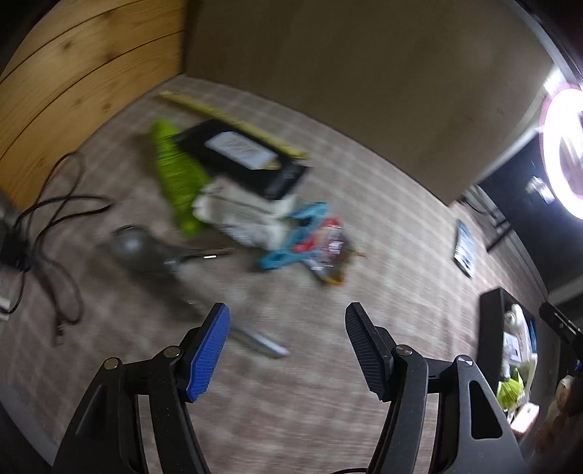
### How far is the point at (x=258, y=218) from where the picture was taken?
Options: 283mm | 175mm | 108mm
175mm

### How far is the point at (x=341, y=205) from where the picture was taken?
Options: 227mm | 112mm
227mm

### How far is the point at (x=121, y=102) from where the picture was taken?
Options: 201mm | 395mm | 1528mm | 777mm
201mm

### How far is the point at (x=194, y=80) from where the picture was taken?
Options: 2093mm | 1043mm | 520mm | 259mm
259mm

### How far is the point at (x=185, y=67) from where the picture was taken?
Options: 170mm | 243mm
243mm

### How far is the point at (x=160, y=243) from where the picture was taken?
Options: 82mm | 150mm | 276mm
150mm

